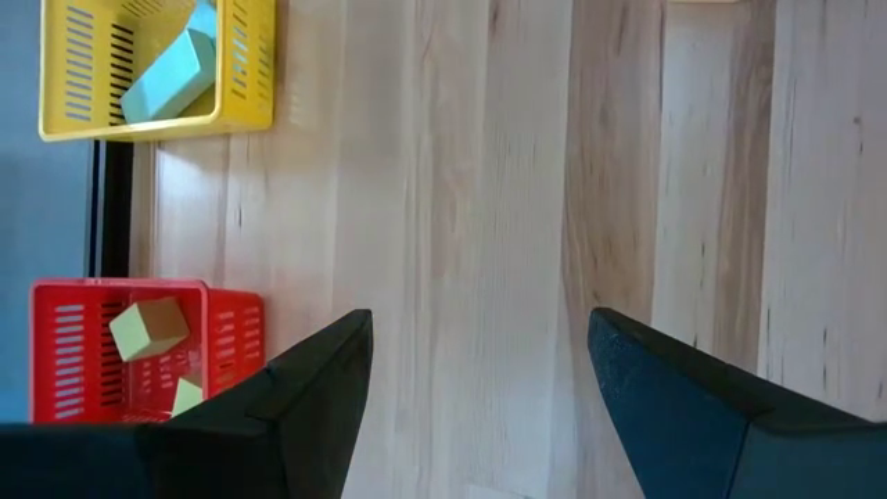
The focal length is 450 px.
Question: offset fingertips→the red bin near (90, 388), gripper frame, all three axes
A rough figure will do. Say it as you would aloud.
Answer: left by twenty-six centimetres, down by fourteen centimetres and forward by sixteen centimetres

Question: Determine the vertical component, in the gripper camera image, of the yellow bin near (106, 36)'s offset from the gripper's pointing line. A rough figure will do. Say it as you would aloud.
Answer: up by nine centimetres

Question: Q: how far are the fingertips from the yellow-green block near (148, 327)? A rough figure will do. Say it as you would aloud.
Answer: twenty-seven centimetres

